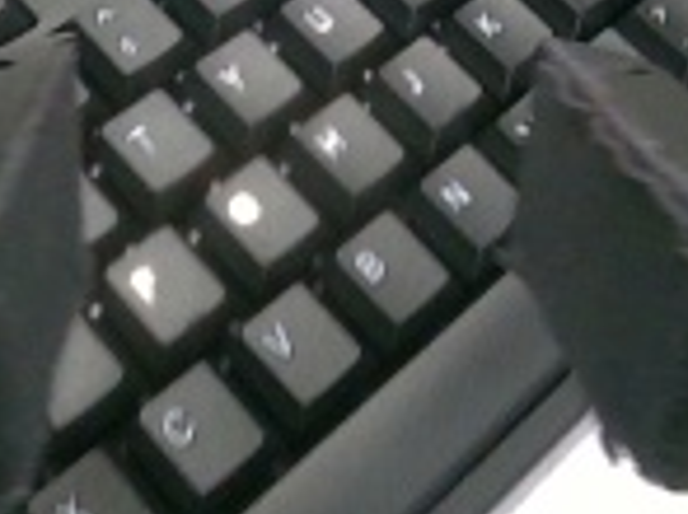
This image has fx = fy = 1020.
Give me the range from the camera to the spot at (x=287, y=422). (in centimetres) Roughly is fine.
Approximately 15 centimetres.
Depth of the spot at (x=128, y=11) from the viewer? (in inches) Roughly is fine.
I'd say 6 inches.
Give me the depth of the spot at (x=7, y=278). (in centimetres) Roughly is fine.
8 centimetres from the camera.
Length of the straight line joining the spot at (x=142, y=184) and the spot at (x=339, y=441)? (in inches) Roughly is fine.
roughly 2 inches
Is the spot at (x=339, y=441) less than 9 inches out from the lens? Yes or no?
yes
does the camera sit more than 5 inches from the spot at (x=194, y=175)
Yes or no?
yes
